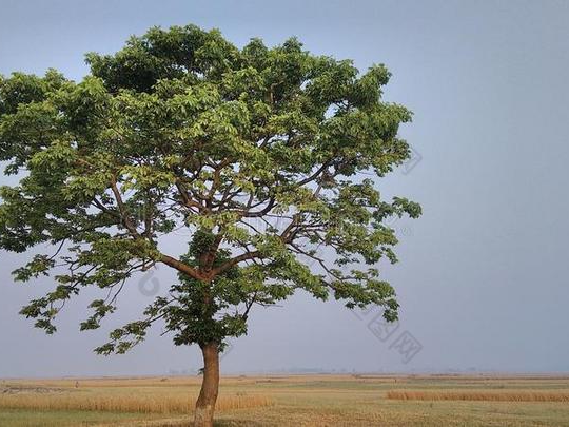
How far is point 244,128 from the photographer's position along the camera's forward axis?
51.5ft

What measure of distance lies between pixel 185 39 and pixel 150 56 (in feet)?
4.74

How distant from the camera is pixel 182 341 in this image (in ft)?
62.3

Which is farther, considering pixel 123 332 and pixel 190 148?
pixel 123 332

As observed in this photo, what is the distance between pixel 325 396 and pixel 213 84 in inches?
1656

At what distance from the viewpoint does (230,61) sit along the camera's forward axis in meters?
18.1

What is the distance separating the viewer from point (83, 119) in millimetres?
14150

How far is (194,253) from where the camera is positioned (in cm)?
2038

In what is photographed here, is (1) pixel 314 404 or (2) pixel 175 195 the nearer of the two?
(2) pixel 175 195

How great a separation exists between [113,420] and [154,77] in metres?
19.8

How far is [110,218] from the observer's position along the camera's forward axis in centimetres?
1844

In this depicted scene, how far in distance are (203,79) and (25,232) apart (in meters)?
8.38

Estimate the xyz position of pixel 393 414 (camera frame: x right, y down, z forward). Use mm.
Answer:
(6095, 11256, 28865)

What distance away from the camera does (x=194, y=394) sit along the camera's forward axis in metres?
48.9

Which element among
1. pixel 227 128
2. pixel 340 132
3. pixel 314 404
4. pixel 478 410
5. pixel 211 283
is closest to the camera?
pixel 227 128

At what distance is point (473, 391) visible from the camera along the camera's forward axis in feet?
174

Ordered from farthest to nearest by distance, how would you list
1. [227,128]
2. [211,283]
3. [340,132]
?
[211,283], [340,132], [227,128]

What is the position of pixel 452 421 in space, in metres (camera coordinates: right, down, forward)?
(8.27, 10.22, 25.48)

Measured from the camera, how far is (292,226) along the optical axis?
62.4ft

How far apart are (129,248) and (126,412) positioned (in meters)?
22.1

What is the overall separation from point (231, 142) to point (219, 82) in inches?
129

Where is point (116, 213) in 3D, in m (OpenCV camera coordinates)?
(-6.02, 0.00, 18.24)

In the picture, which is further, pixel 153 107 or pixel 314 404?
pixel 314 404
